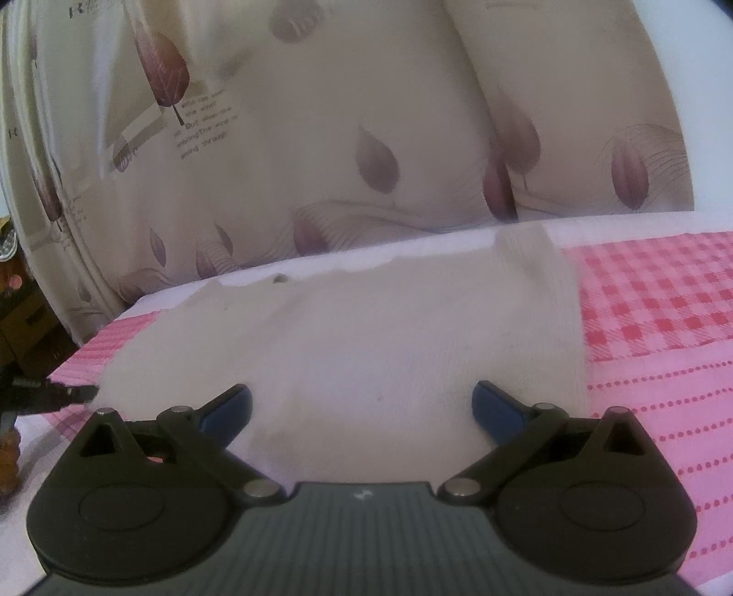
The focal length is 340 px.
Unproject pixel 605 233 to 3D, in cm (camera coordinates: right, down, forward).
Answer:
(24.4, -7.0, 27.3)

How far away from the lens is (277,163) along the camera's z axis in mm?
438

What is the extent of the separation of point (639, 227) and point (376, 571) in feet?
1.246

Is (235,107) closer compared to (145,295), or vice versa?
(235,107)

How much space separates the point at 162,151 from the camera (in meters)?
0.490

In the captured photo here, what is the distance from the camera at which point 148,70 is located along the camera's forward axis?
32.8 cm

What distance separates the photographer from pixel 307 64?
0.347 meters

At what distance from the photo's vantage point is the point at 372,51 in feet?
1.038

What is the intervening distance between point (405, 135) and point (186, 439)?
0.386 metres

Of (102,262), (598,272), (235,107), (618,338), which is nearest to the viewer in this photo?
(618,338)

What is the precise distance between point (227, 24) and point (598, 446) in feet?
1.839

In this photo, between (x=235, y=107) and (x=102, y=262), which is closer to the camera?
(x=235, y=107)

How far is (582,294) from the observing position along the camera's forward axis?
21.0 centimetres

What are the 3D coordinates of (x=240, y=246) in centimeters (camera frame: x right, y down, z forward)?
(-19.4, -9.2, 52.1)

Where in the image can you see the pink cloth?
(664, 367)

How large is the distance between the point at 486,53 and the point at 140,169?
0.620 m

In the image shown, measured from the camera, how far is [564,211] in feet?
1.053

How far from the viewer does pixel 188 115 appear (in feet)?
1.234
